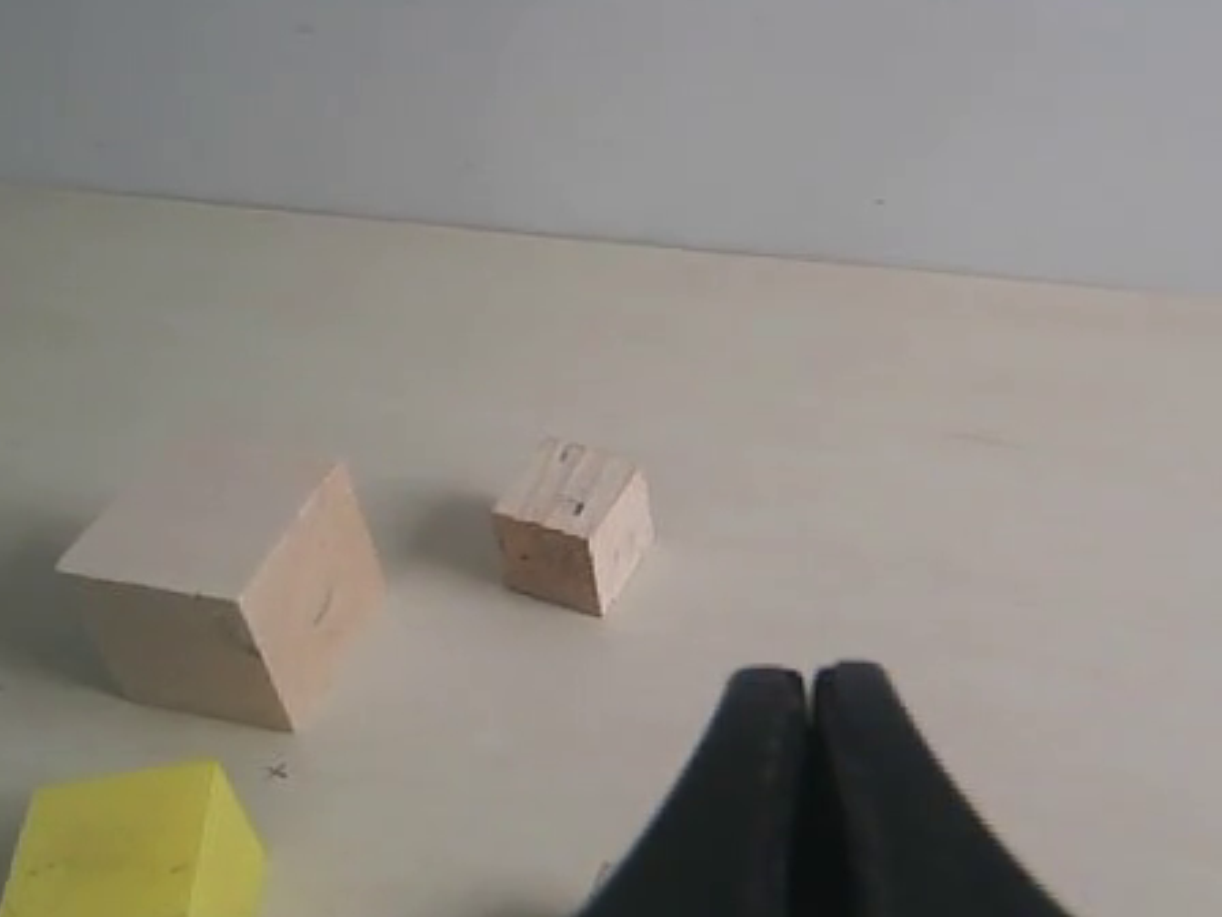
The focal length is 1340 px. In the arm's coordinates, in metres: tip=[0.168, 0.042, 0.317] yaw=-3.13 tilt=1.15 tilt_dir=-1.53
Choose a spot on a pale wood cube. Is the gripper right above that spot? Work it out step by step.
Pale wood cube: pixel (230, 574)
Where the gripper would land: below the image
Gap right in the image ≈ -0.218 m
Gap up in the image ≈ 0.250 m
Image right, in the arm's axes = (cos(yaw), sin(yaw)) = (cos(-3.13), sin(-3.13)) = (-1.000, -0.012)
Image up, in the arm's axes = (-sin(yaw), cos(yaw)) = (0.012, -1.000)
Move = gap right × image right + gap up × image up = -0.218 × (-1.000, -0.012) + 0.250 × (0.012, -1.000) = (0.221, -0.247) m
New position = tip + move = (0.168, 0.042) + (0.221, -0.247) = (0.389, -0.205) m
Length of the move = √(0.221² + (-0.247)²) = 0.331 m
Lined up (within 0.02 m)? 0.331 ≥ 0.02, so no
